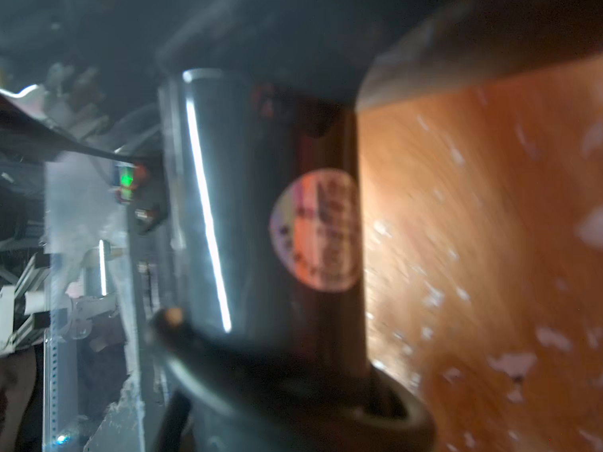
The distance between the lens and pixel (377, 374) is 6.5 centimeters.
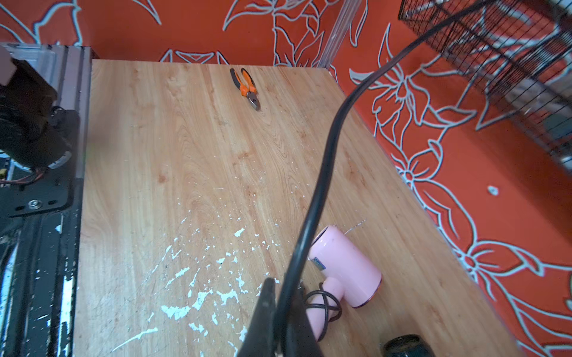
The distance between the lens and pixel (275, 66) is 68.3 centimeters.
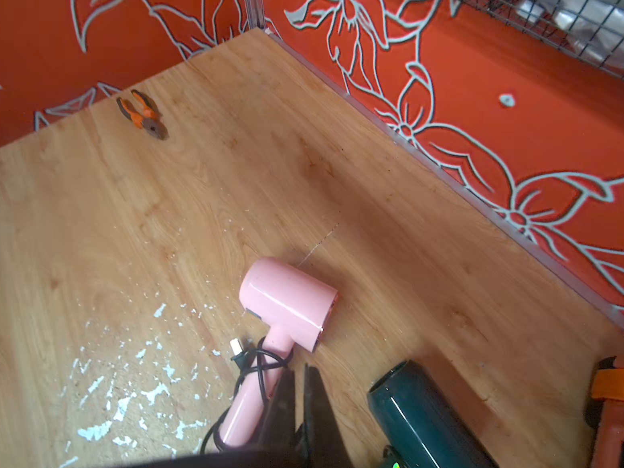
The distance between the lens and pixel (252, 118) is 54.2 centimeters.
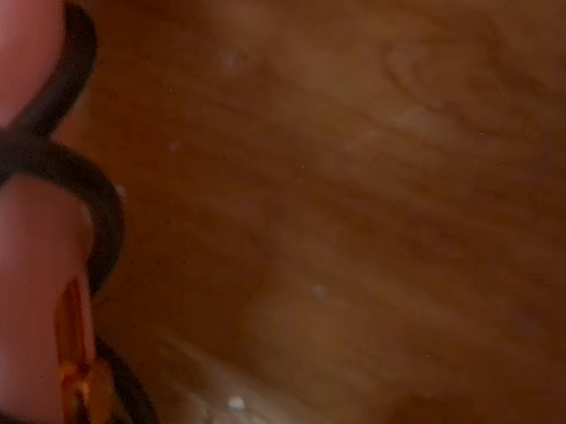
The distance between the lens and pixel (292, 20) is 10.5 centimeters.
